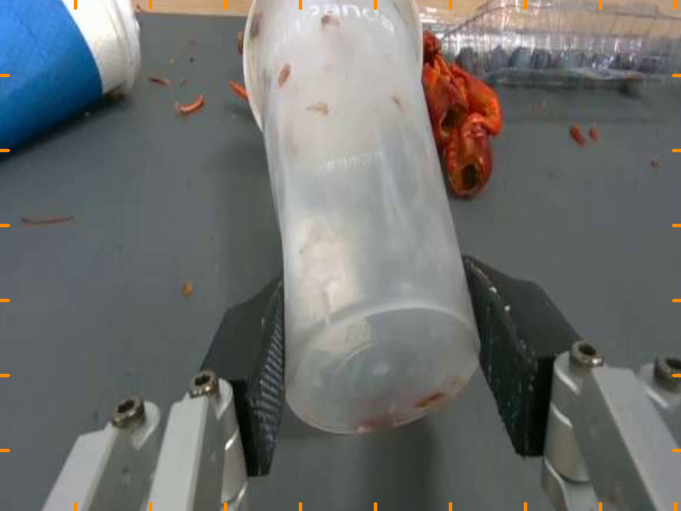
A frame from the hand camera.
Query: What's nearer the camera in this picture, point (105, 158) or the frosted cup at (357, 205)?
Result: the frosted cup at (357, 205)
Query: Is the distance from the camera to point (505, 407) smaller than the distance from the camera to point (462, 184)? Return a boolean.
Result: true
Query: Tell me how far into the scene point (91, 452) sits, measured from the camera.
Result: approx. 0.067 m
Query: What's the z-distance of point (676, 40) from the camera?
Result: approx. 0.277 m
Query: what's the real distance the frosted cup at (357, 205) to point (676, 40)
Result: approx. 0.323 m
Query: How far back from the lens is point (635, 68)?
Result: approx. 0.282 m
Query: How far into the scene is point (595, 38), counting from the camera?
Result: approx. 0.266 m
